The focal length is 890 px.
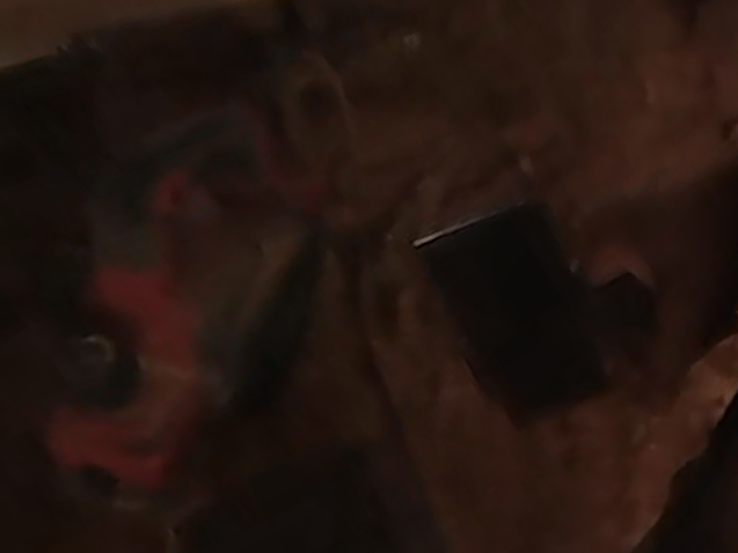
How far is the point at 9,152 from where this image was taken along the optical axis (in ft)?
5.151

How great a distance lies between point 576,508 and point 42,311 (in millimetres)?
860

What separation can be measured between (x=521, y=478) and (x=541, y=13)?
1.134 meters

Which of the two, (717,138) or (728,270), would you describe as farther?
(717,138)

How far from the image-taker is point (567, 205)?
1.560 m

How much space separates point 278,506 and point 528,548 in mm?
869

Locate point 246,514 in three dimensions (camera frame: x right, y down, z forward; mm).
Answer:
(-65, 132, 502)

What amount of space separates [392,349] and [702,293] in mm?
998

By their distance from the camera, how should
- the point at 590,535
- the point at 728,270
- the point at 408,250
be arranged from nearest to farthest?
1. the point at 728,270
2. the point at 590,535
3. the point at 408,250

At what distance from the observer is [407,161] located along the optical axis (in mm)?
1659

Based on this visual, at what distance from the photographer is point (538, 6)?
6.586 ft

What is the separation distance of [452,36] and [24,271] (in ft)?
3.204

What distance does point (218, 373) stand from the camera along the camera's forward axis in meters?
0.561

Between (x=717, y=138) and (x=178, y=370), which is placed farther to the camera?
(x=717, y=138)

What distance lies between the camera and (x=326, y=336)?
611 mm

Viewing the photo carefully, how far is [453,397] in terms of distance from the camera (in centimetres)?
136.8

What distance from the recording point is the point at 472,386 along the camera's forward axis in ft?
4.503

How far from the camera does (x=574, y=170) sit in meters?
1.592

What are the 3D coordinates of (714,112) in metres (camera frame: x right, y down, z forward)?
(0.658, -0.314, 1.617)

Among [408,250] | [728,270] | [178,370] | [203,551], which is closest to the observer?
[728,270]

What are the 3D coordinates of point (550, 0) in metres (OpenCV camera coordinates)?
(0.423, -0.635, 2.021)

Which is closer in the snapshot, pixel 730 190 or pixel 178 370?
pixel 730 190

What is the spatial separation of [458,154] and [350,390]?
1.173 m
